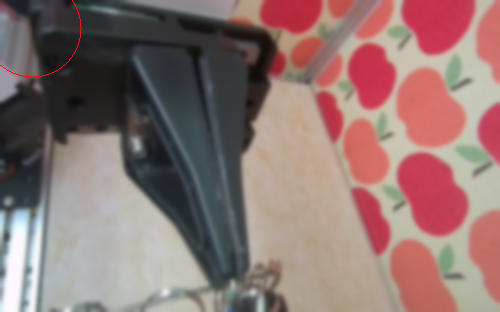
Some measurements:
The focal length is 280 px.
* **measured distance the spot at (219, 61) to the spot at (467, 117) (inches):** 26
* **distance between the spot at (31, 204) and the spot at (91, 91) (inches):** 18
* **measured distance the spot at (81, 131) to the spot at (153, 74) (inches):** 2
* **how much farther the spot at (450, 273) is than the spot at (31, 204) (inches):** 6
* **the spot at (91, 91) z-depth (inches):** 4
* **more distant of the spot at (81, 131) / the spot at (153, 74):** spot at (81, 131)
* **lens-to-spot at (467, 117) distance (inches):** 23
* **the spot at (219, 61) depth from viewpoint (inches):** 4
